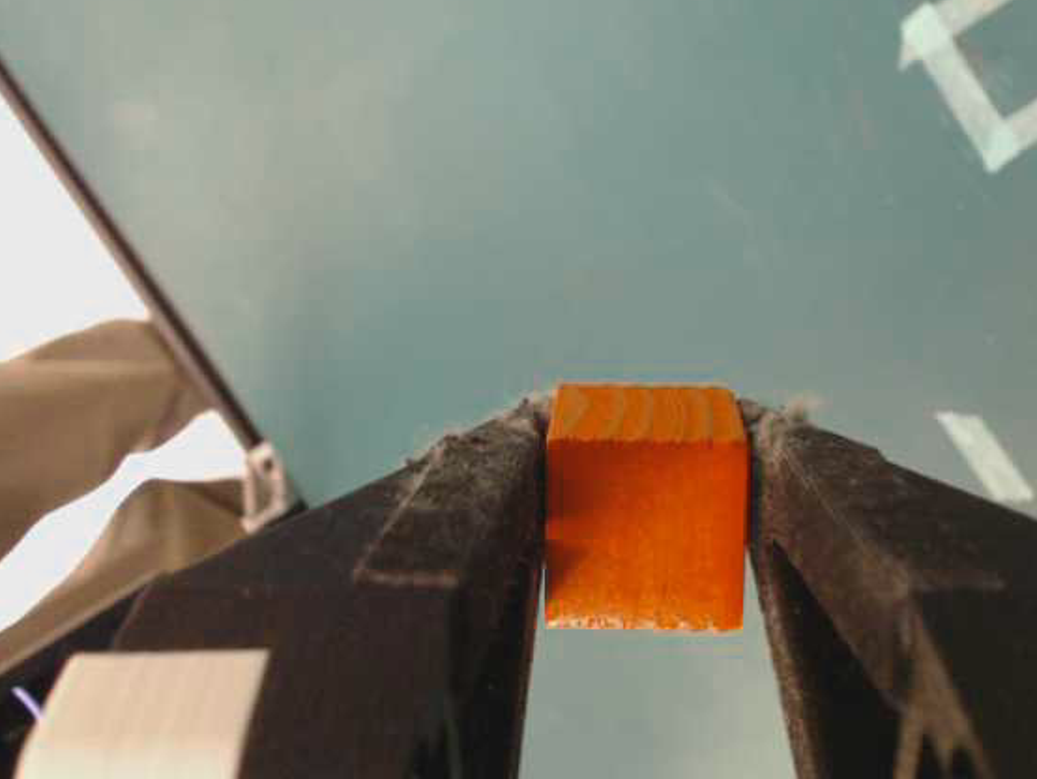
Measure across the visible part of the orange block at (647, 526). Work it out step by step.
Physical size ≈ 2.8 cm
Edges: (645, 628), (650, 387)
Size in the image = √((650 − 645)² + (628 − 387)²) = 241 px
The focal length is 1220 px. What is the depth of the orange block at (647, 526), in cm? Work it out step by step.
Distance = focal length × physical size ÷ size in the image = 1220 × 2.8 ÷ 241 = 14.2 cm
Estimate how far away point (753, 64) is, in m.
0.43
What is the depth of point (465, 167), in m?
0.46
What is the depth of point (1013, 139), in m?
0.42
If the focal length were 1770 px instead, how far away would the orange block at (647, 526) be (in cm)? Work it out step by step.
Distance = focal length × physical size ÷ size in the image = 1770 × 2.8 ÷ 241 = 20.6 cm
